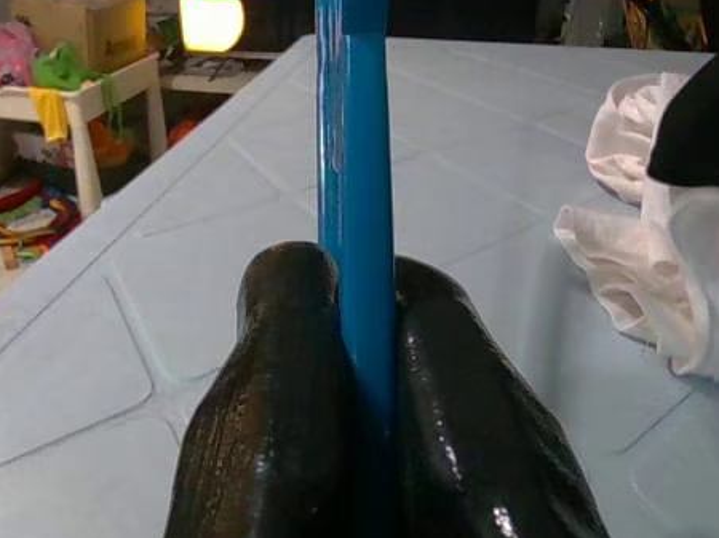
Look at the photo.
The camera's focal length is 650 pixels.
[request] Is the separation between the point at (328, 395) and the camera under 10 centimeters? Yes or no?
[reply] Yes.
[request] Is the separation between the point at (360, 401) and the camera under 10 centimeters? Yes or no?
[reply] Yes.
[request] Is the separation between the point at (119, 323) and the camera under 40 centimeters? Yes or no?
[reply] Yes.
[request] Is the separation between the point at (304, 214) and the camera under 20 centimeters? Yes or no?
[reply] No.
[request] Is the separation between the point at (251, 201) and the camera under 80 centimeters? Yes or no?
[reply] Yes.
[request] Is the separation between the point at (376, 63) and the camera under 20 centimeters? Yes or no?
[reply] Yes.
